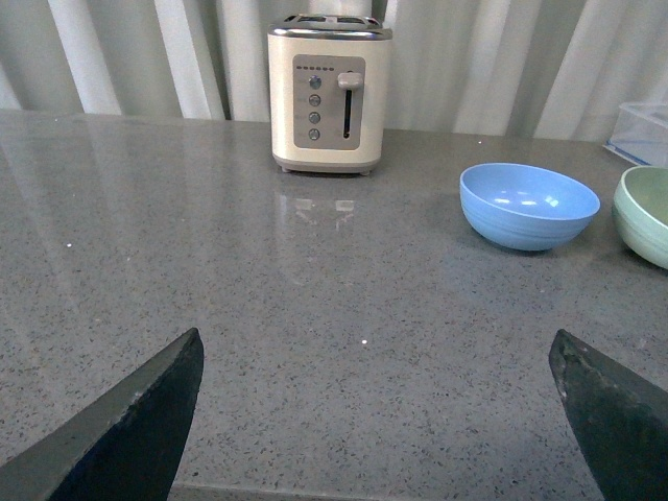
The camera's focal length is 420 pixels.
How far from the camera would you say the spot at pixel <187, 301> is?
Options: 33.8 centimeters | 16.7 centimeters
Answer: 33.8 centimeters
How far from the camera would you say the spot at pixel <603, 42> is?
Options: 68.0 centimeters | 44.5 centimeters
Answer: 68.0 centimeters
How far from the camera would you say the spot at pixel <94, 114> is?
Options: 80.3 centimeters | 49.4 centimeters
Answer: 80.3 centimeters
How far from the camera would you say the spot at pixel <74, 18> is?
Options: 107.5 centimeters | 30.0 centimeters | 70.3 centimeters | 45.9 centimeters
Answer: 70.3 centimeters
